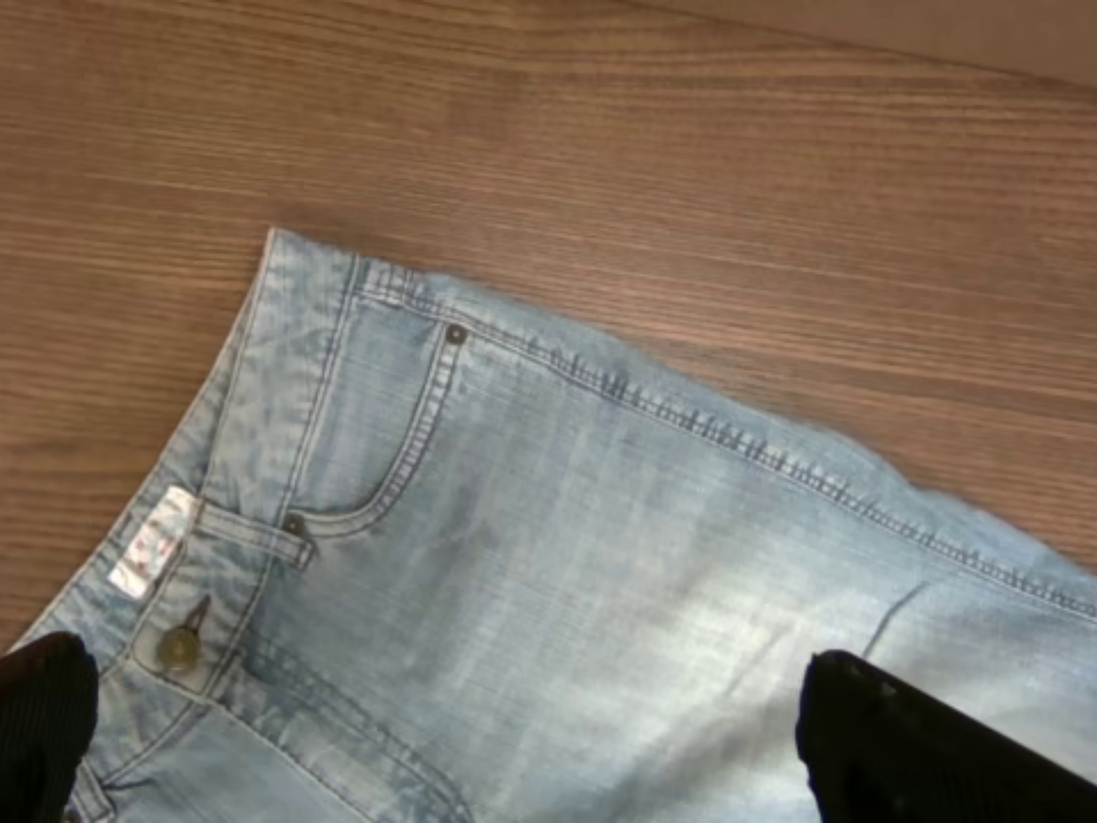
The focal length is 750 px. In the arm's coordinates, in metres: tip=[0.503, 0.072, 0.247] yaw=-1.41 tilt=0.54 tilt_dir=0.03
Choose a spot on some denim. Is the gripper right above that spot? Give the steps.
Denim: pixel (529, 558)
Going straight down, the gripper lands at: (409, 531)
Error right in the image ≈ 0.056 m
Error up in the image ≈ -0.013 m
Image right, in the arm's axes = (cos(yaw), sin(yaw)) = (cos(-1.41), sin(-1.41)) = (0.160, -0.987)
Image up, in the arm's axes = (-sin(yaw), cos(yaw)) = (0.987, 0.160)
Move = error right × image right + error up × image up = 0.056 × (0.160, -0.987) + (-0.013) × (0.987, 0.160) = (-0.004, -0.057) m
Goal = tip + move = (0.503, 0.072) + (-0.004, -0.057) = (0.499, 0.015) m
Distance to move = √((-0.004)² + (-0.057)²) = 0.057 m
Lined up (within 0.02 m)? 0.057 ≥ 0.02, so no
